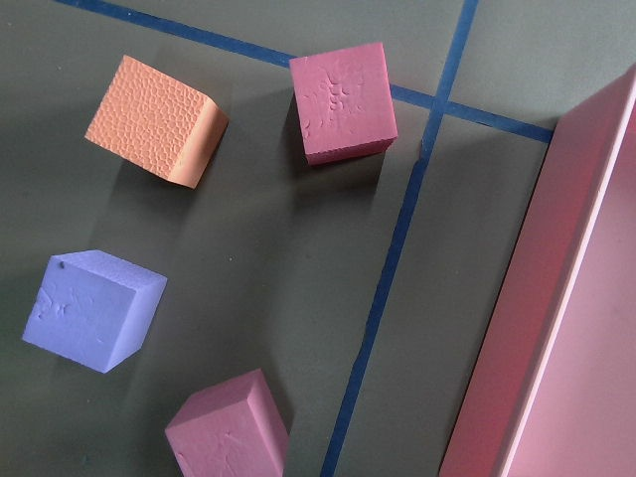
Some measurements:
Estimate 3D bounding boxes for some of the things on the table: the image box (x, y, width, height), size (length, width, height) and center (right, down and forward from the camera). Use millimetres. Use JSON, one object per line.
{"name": "orange foam cube", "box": [84, 56, 145, 132], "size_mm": [65, 58, 61], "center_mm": [-105, -76, 319]}
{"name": "blue foam cube", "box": [23, 250, 144, 123], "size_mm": [64, 63, 58], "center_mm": [-151, 47, 327]}

